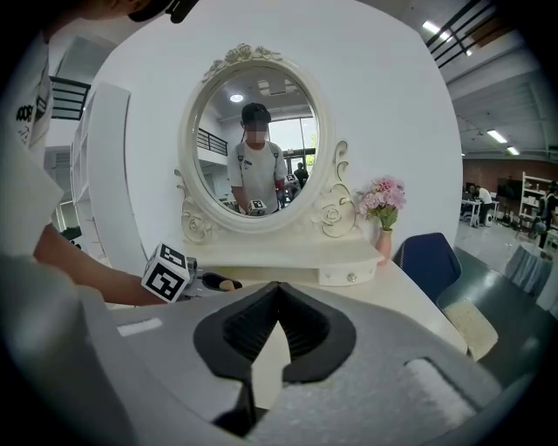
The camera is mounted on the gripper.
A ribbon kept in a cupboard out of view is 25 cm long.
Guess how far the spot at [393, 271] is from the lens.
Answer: 0.341 m
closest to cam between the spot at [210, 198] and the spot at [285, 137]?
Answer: the spot at [285, 137]
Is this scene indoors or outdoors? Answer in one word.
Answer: Indoors
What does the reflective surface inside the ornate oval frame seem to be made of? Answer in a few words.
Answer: Mirrored glass
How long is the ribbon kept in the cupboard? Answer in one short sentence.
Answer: The ribbon is 25 cm long.
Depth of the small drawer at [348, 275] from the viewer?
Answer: 0.328 m
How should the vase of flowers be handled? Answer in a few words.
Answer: Gently, keeping it upright
